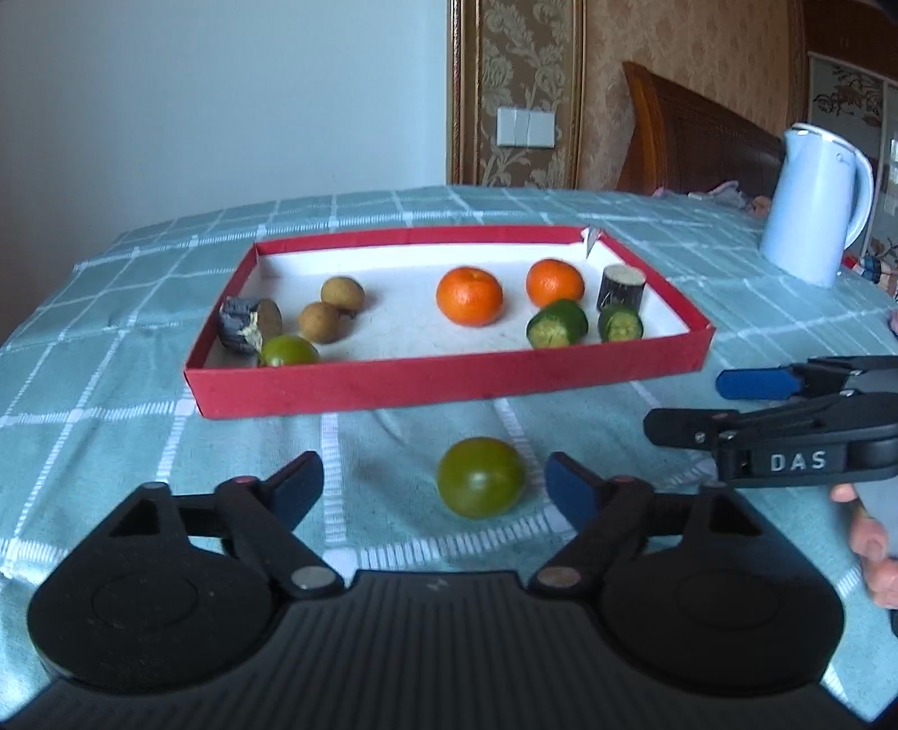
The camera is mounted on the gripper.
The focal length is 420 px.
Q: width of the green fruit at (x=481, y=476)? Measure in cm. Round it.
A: Around 3 cm across.
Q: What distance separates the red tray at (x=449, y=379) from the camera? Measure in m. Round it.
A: I'd say 0.21 m.
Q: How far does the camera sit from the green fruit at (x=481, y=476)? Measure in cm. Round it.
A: 15 cm from the camera.
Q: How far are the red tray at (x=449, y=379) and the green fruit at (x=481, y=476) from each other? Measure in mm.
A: Around 69 mm.
